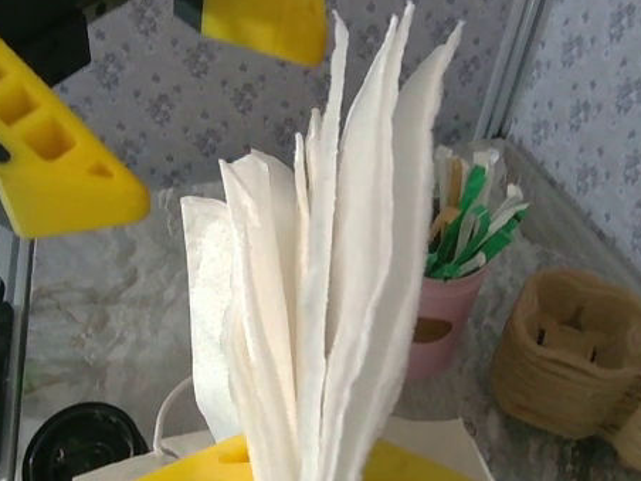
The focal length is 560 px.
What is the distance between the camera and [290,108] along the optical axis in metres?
0.809

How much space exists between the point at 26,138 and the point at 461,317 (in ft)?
1.468

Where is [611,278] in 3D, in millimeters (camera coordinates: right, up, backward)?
(359, -47, -701)

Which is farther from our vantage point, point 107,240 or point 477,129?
point 477,129

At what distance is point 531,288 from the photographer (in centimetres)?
50.2

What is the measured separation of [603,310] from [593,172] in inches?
12.79

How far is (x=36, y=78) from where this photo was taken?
138 mm

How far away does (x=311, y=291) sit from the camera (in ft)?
0.219

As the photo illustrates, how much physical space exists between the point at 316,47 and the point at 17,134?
10.9 centimetres

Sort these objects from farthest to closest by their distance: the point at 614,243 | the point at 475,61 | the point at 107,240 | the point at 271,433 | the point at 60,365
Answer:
1. the point at 475,61
2. the point at 614,243
3. the point at 107,240
4. the point at 60,365
5. the point at 271,433

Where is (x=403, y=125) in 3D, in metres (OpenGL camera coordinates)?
(0.011, 0.015, -0.075)

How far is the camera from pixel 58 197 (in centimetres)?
13.9

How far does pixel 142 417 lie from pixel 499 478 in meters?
0.342

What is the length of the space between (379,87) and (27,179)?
0.096 meters

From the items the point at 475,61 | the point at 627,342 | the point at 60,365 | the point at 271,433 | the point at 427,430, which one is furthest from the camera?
the point at 475,61

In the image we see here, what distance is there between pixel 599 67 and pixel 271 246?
0.776 metres

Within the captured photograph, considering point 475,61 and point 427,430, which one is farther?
point 475,61

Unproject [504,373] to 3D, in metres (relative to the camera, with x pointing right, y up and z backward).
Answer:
(0.164, -0.120, -0.504)

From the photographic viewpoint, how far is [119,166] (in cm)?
14.6

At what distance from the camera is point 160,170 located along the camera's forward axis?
0.813m

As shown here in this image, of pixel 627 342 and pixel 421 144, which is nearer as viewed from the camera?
pixel 421 144

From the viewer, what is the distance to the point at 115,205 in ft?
0.481

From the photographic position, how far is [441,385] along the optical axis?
22.73 inches
